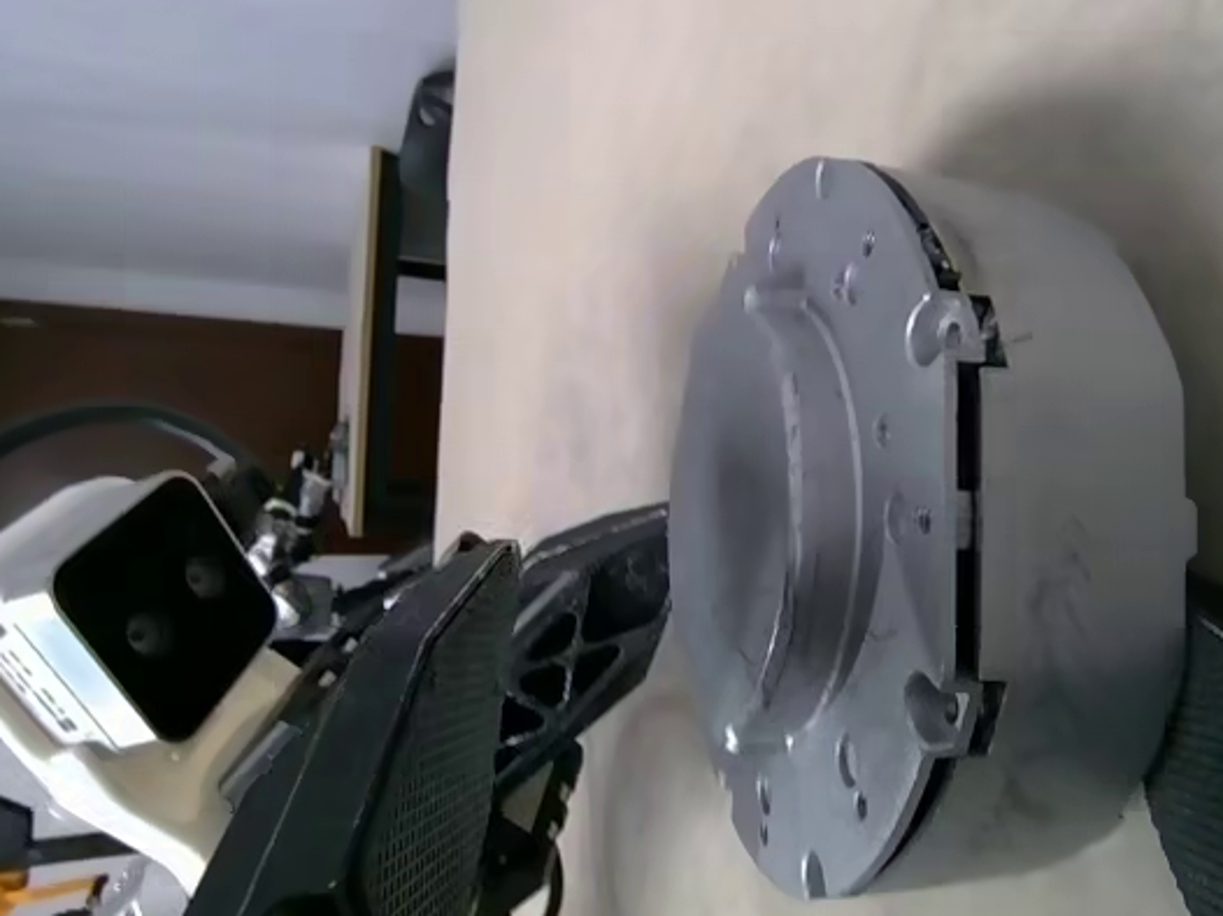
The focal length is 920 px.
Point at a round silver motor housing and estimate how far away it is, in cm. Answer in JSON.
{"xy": [933, 519], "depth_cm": 7.5}
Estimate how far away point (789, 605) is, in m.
0.095
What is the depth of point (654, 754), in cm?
23.5
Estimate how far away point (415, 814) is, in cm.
6.9
